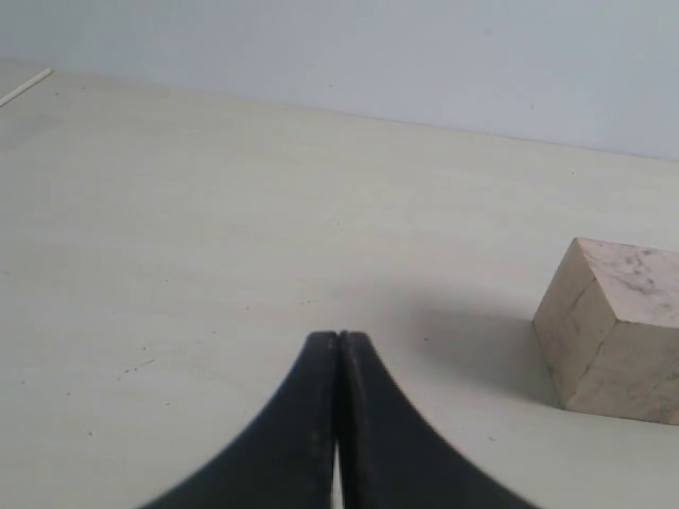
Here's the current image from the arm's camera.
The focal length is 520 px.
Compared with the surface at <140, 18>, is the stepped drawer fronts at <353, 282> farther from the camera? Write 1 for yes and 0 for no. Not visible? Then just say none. none
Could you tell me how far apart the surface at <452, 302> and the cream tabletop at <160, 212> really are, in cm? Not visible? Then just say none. 25.6 centimetres
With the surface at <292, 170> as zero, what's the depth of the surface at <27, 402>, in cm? -24.5 centimetres
